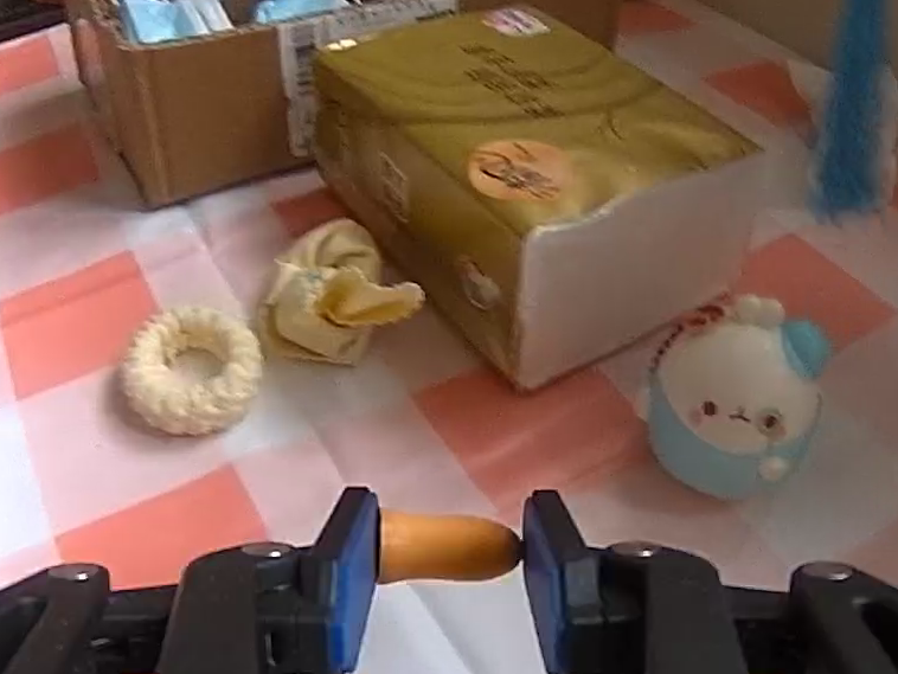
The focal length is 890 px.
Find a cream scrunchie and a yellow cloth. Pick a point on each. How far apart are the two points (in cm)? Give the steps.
Cream scrunchie: at (177, 405), depth ~ 24.1 cm
Yellow cloth: at (321, 309), depth ~ 25.1 cm
Difference in the image plane ~ 4.9 cm
Depth difference = 25.1 - 24.1 = 1.0 cm
Straight-line distance = sqrt(difference in the image plane**2 + depth difference**2) = sqrt(4.9**2 + 1.0**2) = 5.0 cm
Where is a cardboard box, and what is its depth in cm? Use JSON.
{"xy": [197, 116], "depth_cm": 30.9}
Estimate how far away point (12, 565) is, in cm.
21.1
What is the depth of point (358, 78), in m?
0.28
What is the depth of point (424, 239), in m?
0.27
